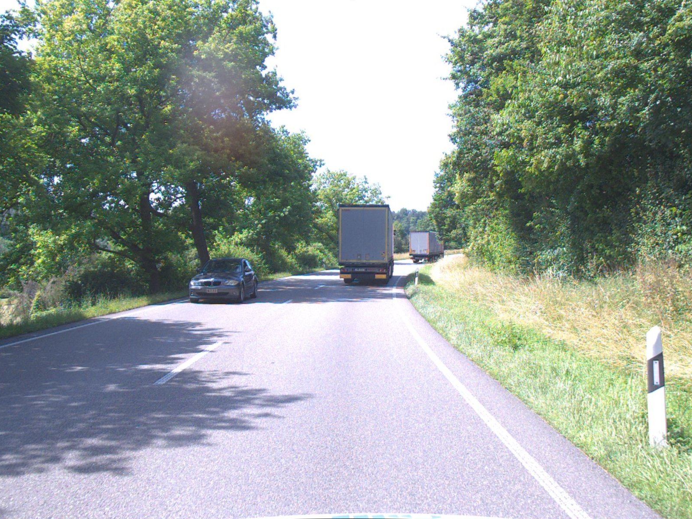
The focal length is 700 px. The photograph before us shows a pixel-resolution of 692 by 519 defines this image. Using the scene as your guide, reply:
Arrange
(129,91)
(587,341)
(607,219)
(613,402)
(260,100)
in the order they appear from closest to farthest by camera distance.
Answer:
(613,402) → (587,341) → (607,219) → (129,91) → (260,100)

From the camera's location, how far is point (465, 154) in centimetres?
2644

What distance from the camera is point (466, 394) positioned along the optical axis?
796 cm

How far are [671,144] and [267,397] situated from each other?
9.39 m

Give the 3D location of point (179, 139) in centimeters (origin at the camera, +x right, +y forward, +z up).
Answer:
(-632, 2655, 437)

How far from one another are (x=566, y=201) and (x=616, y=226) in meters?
4.77

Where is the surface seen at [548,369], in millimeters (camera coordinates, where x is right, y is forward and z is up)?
(2353, 8118, -1221)

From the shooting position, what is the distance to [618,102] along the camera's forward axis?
45.8ft

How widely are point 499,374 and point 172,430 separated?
4.57 m

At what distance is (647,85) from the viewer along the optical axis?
13320 mm

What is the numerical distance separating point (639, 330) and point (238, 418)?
318 inches

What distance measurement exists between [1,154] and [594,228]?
48.9ft

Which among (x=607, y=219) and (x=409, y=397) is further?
(x=607, y=219)

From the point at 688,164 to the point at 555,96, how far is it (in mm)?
4183

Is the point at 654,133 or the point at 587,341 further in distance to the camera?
the point at 654,133

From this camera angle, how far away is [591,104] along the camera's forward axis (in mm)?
15651

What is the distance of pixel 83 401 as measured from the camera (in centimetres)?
743

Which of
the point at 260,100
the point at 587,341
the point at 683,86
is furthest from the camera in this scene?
the point at 260,100

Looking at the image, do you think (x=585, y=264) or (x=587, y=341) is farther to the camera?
(x=585, y=264)

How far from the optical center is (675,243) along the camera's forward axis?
14495 millimetres

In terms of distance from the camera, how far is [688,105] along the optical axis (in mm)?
12837

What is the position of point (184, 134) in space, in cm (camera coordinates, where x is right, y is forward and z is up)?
(-598, 2594, 443)

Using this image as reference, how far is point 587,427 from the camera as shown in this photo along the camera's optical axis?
6.19 m
